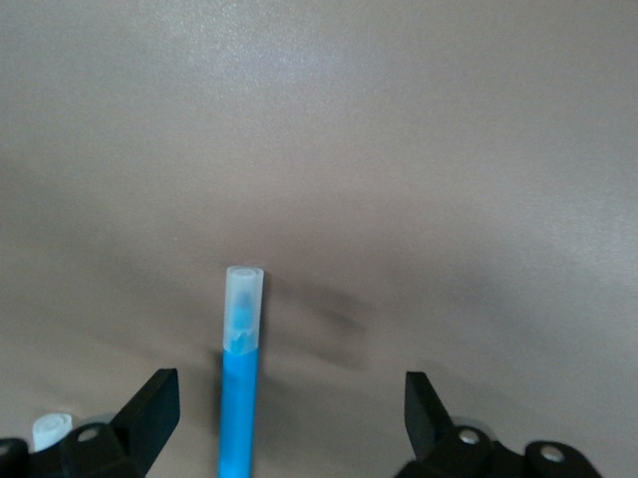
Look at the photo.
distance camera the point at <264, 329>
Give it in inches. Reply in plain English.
The camera is 6.8 inches from the point at <264, 329>.
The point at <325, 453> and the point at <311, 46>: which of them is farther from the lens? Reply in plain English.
I think the point at <325, 453>.
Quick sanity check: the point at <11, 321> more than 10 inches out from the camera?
no
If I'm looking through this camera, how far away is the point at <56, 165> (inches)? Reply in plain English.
It's 6.4 inches away.
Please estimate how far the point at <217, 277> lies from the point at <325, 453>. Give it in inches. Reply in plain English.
Roughly 3.9 inches.
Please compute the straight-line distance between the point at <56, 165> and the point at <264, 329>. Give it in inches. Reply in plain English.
Around 4.5 inches.
